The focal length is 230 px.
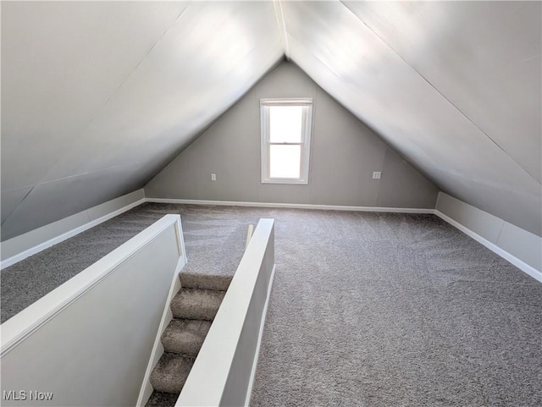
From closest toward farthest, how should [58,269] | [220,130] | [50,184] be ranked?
[50,184], [58,269], [220,130]

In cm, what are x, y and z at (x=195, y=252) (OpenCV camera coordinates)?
(-84, 55, 250)

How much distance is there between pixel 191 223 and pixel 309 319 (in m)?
2.19

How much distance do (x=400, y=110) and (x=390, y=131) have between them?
0.80 meters

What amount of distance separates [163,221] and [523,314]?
295 cm

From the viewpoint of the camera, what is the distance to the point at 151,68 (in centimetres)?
131

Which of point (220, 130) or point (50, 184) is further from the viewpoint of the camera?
point (220, 130)

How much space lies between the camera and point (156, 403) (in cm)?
183

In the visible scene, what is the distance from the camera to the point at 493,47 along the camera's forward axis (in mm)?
676

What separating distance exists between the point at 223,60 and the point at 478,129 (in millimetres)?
1745

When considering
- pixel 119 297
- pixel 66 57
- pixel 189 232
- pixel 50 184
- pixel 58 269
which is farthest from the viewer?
pixel 189 232

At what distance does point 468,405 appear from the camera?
1.16 metres

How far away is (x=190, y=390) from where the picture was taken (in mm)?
688

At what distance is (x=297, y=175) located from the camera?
3.67m

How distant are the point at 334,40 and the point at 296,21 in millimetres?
439

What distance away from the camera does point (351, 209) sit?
3699mm

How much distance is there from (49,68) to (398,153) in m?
3.64

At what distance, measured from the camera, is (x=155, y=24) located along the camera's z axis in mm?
1049

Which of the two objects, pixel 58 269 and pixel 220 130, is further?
pixel 220 130

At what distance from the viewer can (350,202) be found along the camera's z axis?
3678 mm

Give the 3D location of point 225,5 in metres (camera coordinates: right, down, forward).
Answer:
(-0.25, -1.10, 1.25)

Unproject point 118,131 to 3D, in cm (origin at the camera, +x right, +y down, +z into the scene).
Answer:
(-117, -55, 172)

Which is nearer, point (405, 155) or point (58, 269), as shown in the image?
point (58, 269)
